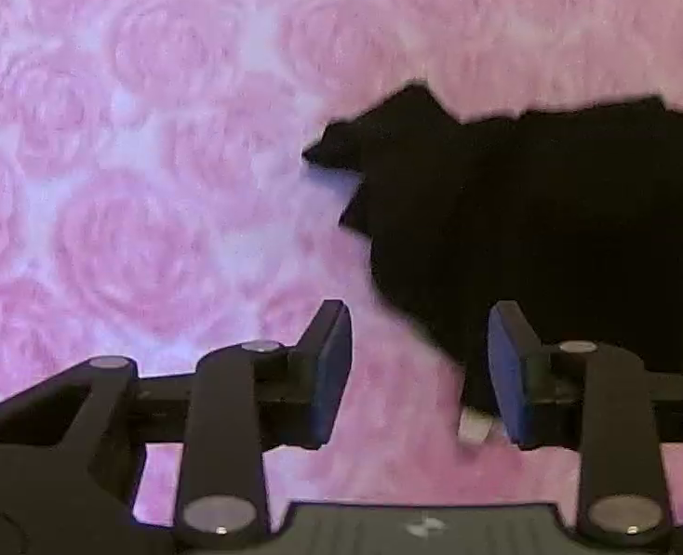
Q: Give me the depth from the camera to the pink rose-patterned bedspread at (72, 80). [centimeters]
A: 55.4
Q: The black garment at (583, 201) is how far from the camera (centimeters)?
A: 51.6
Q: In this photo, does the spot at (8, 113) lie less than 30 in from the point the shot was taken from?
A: Yes.
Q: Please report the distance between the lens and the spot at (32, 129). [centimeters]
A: 53.1
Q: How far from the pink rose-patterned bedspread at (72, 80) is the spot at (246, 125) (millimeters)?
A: 161
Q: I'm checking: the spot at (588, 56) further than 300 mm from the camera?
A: Yes.
